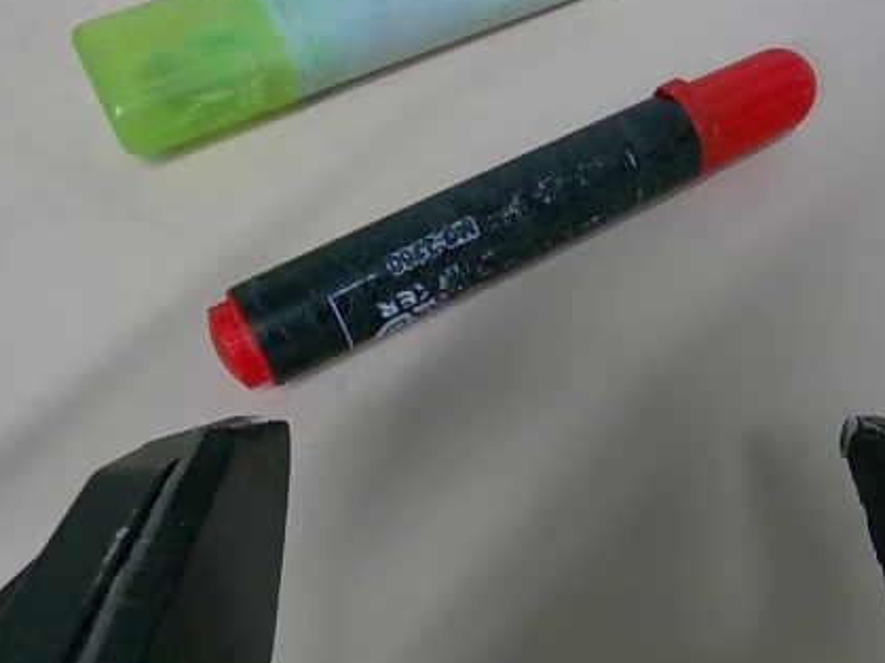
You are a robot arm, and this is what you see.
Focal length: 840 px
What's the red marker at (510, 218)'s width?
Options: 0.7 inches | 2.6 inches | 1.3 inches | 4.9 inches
0.7 inches
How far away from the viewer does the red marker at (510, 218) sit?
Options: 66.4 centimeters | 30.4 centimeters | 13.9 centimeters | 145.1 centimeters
13.9 centimeters
